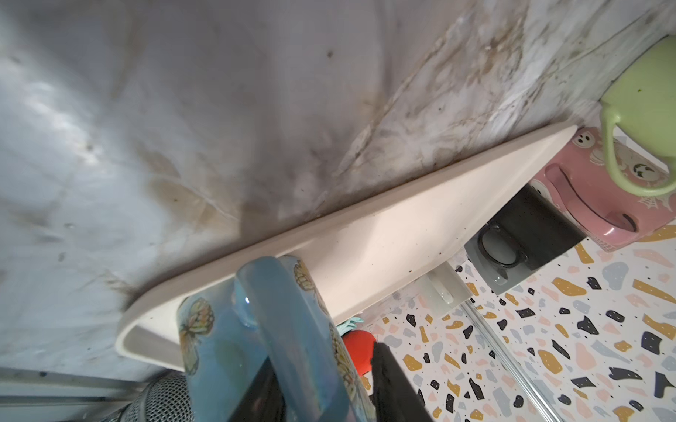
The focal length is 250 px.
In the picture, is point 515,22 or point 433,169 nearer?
point 515,22

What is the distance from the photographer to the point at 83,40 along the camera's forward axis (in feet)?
0.17

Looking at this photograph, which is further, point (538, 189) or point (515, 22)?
point (538, 189)

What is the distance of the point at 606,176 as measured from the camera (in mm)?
273

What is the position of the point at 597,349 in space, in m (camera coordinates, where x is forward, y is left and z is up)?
(0.589, -0.611, -0.304)

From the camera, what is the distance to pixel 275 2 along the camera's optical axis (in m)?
0.06

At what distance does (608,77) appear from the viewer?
22.3 centimetres

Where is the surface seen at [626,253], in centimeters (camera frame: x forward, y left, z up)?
(49.2, -55.9, -7.6)

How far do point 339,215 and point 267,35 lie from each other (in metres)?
0.09

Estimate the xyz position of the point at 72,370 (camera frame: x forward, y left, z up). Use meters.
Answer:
(0.133, 0.149, -0.083)

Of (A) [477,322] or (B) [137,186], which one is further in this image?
(A) [477,322]

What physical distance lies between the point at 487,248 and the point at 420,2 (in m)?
0.39

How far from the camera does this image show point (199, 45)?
61 mm

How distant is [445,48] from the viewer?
0.339 ft

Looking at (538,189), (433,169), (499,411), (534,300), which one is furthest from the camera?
(499,411)

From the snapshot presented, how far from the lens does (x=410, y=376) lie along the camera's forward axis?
787 millimetres

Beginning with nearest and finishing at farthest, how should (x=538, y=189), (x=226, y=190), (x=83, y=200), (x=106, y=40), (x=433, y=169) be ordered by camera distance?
(x=106, y=40) < (x=83, y=200) < (x=226, y=190) < (x=433, y=169) < (x=538, y=189)

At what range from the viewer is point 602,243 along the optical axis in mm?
289

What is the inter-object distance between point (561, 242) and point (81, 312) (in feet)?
1.54

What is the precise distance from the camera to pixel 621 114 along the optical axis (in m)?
0.24

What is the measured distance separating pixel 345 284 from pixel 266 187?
7.61 inches

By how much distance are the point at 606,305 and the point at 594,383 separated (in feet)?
0.74

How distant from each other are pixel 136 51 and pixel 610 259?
2.513 feet
